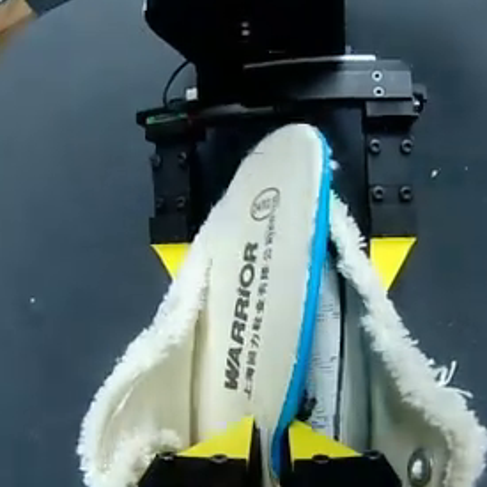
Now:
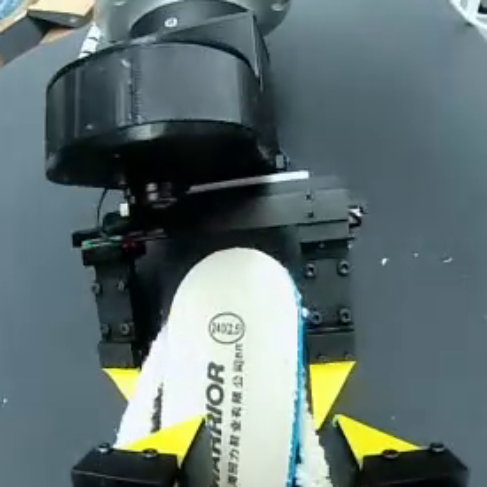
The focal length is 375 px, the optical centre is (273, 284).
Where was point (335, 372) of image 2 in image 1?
[396, 247]
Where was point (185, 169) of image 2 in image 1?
[273, 18]
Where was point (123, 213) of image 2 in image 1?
[189, 98]
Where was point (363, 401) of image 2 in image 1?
[419, 301]
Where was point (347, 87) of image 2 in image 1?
[398, 29]
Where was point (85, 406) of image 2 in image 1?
[120, 303]
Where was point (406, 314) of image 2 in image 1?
[459, 222]
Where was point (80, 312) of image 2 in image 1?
[124, 210]
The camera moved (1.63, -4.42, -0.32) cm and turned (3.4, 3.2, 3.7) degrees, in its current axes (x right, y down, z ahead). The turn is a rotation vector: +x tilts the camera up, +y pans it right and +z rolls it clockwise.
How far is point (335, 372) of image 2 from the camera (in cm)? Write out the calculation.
In image 1: (396, 247)
Lens distortion: too large to triangulate
Estimated depth ≈ 15.1 cm
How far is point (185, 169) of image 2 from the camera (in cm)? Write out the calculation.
In image 1: (273, 18)
Lens distortion: too large to triangulate
Estimated depth ≈ 10.6 cm
